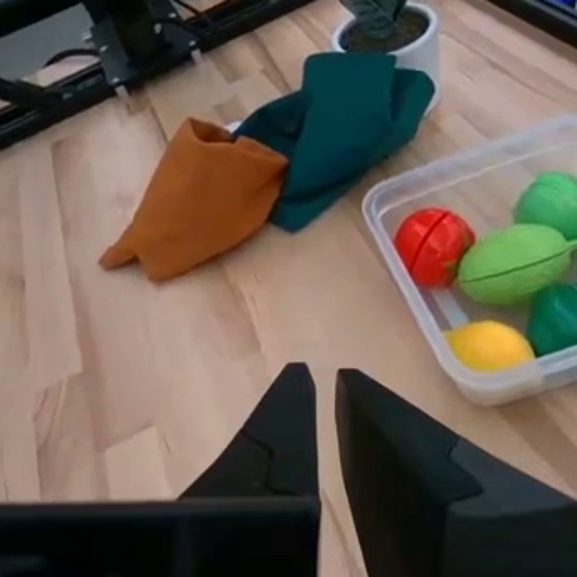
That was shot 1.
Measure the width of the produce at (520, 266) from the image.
0.045m
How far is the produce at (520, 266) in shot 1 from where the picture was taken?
0.337m
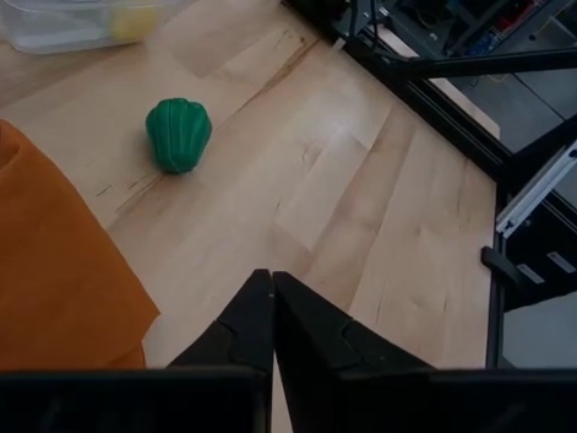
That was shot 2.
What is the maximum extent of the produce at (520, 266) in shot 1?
0.068m
